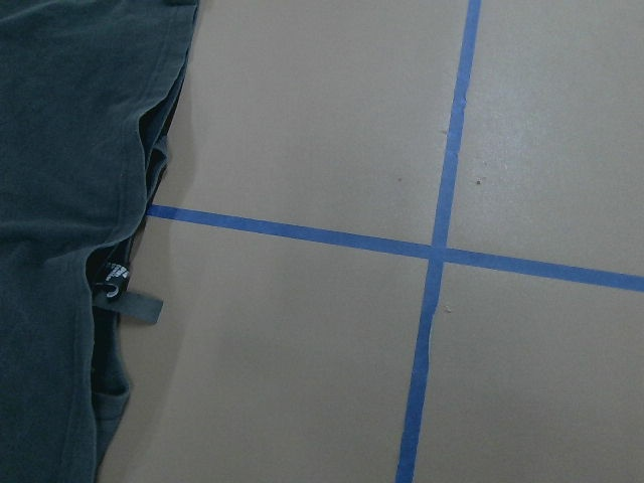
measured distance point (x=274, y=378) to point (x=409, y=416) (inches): 3.4
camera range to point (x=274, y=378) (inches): 11.7
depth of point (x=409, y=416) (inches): 11.0
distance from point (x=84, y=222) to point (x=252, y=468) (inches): 8.5
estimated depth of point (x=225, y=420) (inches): 11.5
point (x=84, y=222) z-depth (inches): 13.9
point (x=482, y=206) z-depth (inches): 12.7
